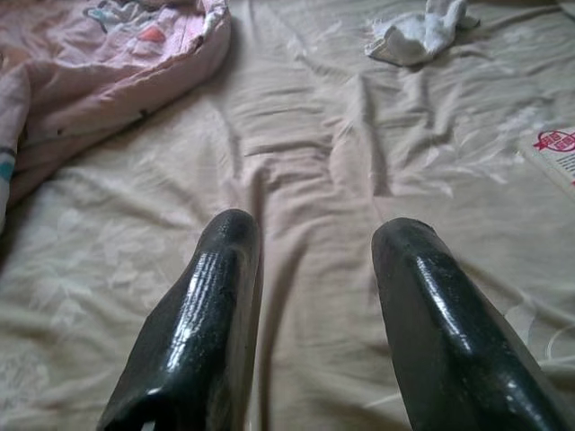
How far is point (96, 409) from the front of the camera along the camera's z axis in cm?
27.6

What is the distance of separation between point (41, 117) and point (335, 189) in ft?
1.349

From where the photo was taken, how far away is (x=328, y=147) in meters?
0.447

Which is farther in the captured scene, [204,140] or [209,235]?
[204,140]

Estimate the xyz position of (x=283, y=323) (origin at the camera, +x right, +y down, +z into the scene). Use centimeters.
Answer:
(-0.5, 8.8, 29.6)

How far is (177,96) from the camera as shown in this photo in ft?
1.863

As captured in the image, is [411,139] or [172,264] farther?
[411,139]

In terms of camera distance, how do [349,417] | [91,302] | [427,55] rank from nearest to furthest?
1. [349,417]
2. [91,302]
3. [427,55]

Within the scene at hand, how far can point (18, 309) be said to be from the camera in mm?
345

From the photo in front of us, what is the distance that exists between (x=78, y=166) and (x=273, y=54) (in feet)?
1.195

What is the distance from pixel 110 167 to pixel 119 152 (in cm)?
3.2

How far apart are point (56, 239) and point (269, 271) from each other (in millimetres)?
254

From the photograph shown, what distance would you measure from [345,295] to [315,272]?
1.39 inches

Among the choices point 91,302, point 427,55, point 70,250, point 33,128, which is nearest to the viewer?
point 91,302

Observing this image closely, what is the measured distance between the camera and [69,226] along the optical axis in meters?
0.413

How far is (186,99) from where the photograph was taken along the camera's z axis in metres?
0.568

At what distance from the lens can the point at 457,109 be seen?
0.456 metres

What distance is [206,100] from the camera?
55.8cm

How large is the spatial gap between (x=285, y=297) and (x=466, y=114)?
1.081 feet

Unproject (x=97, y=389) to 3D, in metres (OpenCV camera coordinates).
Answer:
(-0.153, 0.137, 0.285)

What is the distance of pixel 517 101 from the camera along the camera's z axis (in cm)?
44.6

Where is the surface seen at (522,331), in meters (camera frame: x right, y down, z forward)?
(0.170, 0.084, 0.262)

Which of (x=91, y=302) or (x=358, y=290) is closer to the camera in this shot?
(x=358, y=290)
